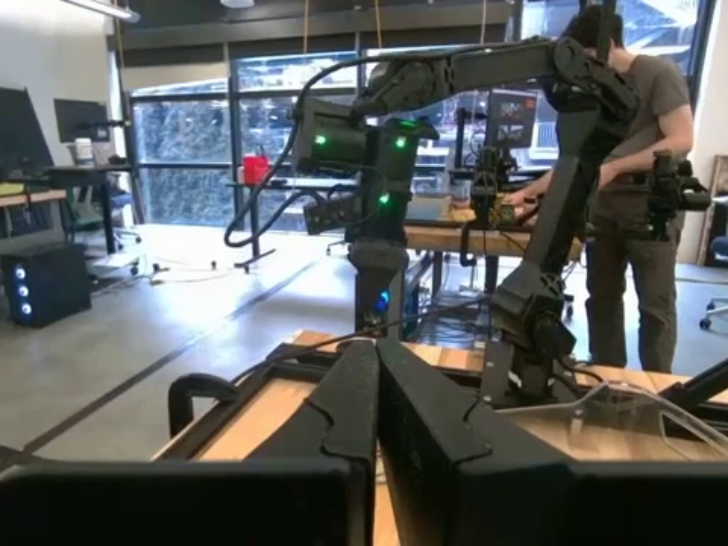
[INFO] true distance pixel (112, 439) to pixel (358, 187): 1.96 m
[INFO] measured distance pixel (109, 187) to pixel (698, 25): 4.92 m
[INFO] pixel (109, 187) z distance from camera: 4.43 m
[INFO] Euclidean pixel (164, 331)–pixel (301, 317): 0.90 m
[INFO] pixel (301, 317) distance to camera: 3.35 m
